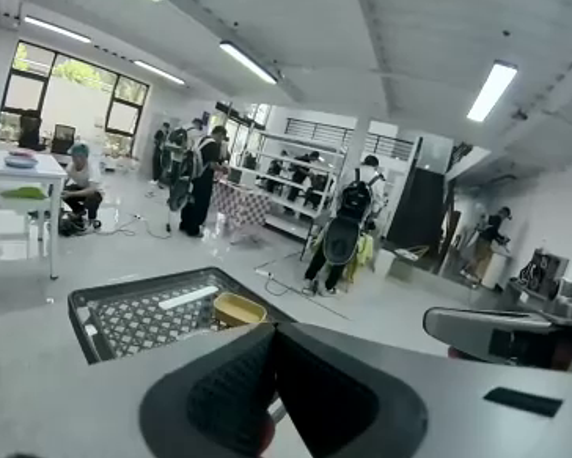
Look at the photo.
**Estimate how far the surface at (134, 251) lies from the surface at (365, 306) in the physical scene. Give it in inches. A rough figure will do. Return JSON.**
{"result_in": 101}

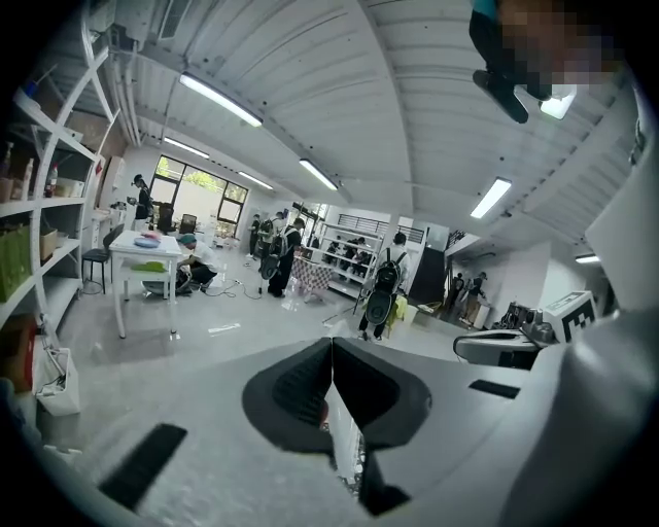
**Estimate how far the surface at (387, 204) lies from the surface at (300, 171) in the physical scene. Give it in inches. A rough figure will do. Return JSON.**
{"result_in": 101}

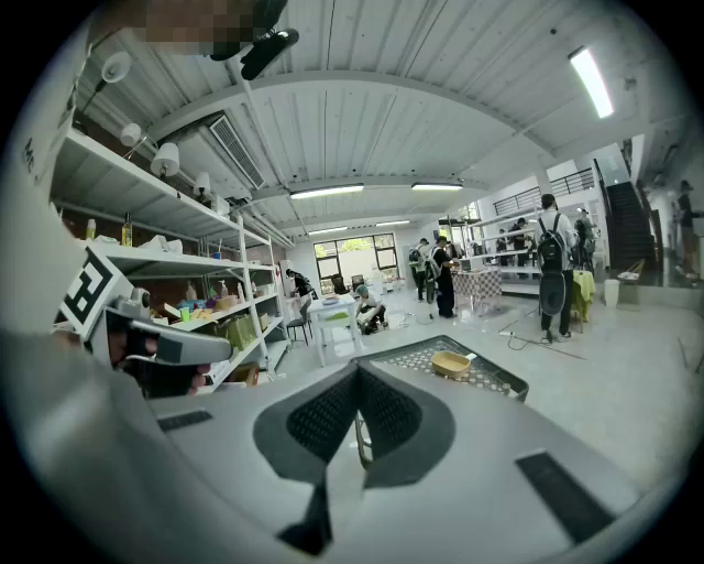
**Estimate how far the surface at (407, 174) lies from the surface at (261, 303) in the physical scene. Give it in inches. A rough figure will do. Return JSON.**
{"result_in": 144}

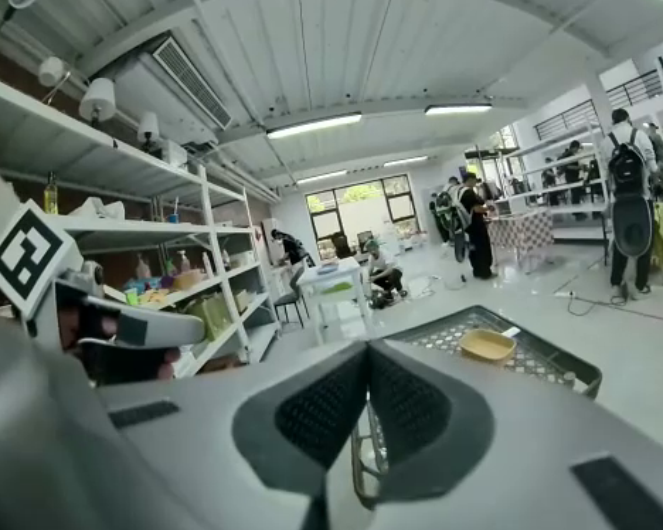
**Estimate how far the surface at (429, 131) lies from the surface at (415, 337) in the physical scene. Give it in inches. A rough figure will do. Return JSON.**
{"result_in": 180}

